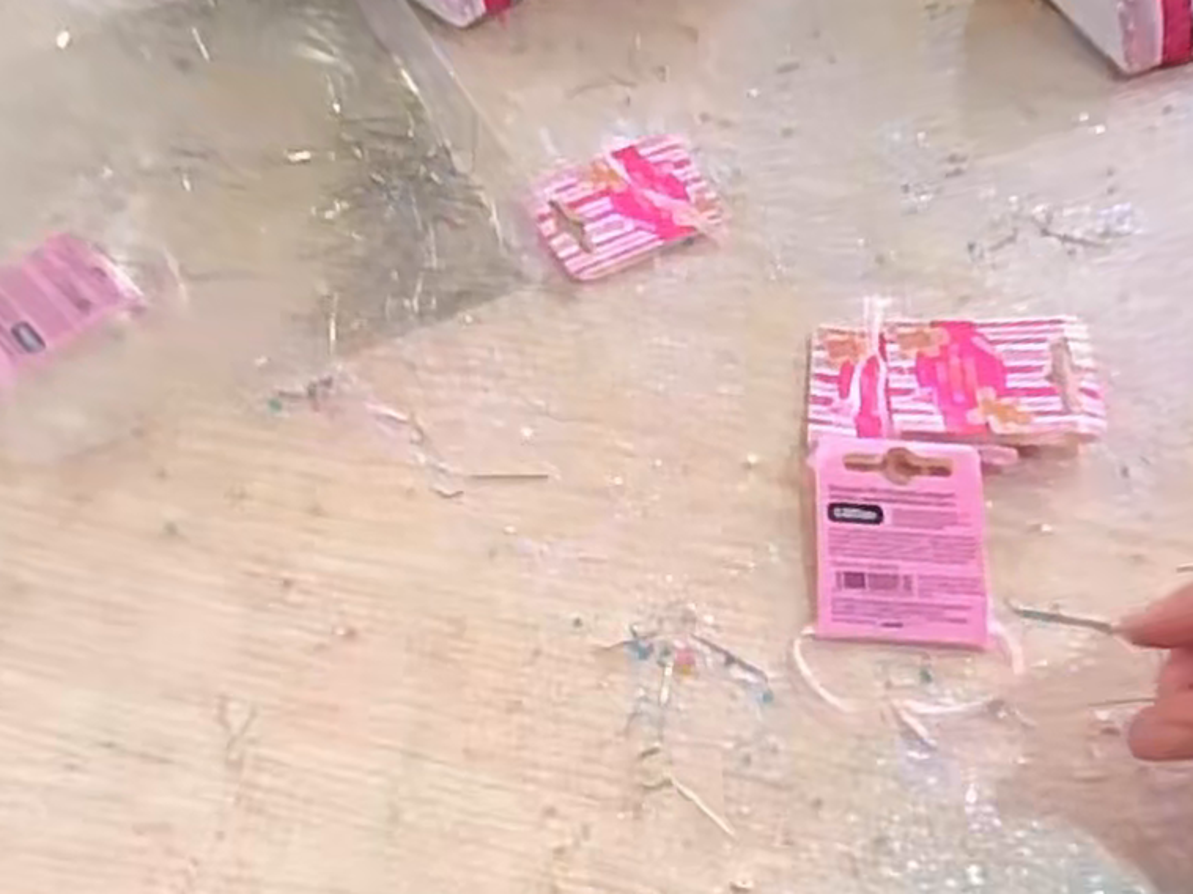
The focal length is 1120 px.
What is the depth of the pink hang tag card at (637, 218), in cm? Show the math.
Opposite edges: (541, 241), (701, 172)
Real size ≈ 5.8 cm
Size in pixels = √((701 - 541)² + (241 - 172)²) = 174 px
Distance = focal length × real size / size in pixels = 1120 × 5.8 / 174 = 37.3 cm
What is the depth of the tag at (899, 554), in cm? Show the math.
Opposite edges: (899, 441), (899, 643)
Real size ≈ 5.5 cm
Size in pixels = 643 - 441 = 202 px
Distance = focal length × real size / size in pixels = 1120 × 5.5 / 202 = 30.5 cm
